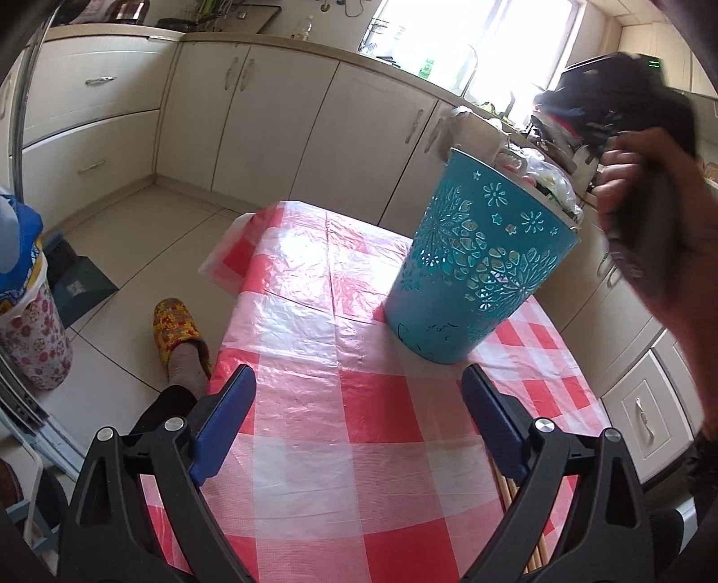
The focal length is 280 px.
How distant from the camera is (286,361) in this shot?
17.6 cm

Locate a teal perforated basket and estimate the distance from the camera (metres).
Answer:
(476, 269), 0.179 metres

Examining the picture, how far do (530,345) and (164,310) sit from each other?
2.263 feet

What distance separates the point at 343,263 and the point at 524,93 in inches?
67.14

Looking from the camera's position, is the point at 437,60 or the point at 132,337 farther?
the point at 437,60

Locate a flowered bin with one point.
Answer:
(32, 332)

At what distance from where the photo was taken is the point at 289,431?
0.138 m

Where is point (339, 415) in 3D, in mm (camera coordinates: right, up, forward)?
(-11, -77, 161)

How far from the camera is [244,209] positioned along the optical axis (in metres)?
1.106

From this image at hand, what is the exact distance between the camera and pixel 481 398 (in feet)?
0.311

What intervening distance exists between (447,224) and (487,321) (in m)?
0.084

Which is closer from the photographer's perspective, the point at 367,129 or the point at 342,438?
the point at 342,438

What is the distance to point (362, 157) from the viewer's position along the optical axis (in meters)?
0.932

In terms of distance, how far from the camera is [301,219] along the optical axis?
13.33 inches

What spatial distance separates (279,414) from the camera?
5.68 inches

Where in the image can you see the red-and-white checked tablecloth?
(350, 404)

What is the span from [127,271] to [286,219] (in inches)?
28.21

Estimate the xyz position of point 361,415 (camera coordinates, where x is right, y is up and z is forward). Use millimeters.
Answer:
(3, -80, 167)

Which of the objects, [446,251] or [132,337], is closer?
[446,251]

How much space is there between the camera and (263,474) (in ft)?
0.366
